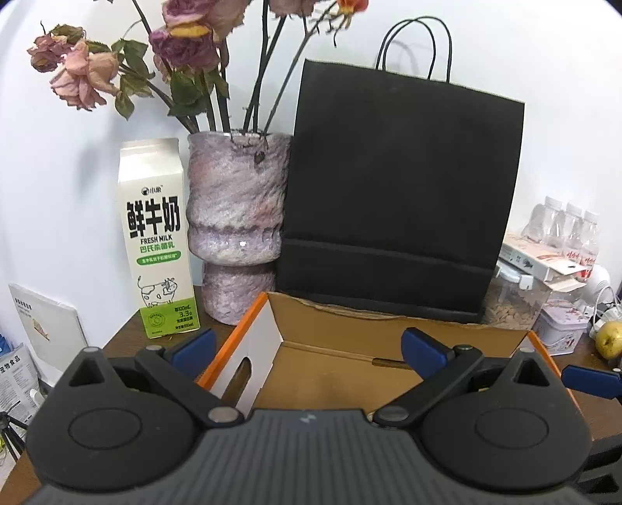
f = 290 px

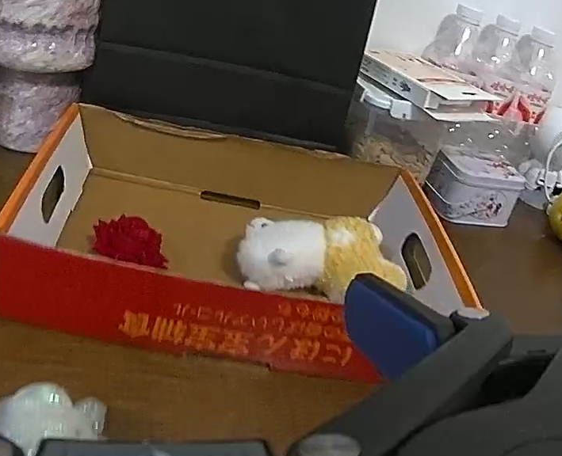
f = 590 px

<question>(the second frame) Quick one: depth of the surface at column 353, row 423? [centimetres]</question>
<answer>approx. 7.4 cm</answer>
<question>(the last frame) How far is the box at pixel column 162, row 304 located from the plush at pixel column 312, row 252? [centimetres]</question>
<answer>approx. 14.1 cm</answer>
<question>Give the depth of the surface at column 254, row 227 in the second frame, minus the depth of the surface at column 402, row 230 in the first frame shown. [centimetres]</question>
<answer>16.9 cm</answer>
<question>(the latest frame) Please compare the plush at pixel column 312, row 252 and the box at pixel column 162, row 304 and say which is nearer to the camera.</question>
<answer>the box</answer>
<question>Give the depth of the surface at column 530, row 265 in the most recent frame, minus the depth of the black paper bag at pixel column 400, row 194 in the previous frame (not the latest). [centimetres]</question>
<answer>34.0 cm</answer>
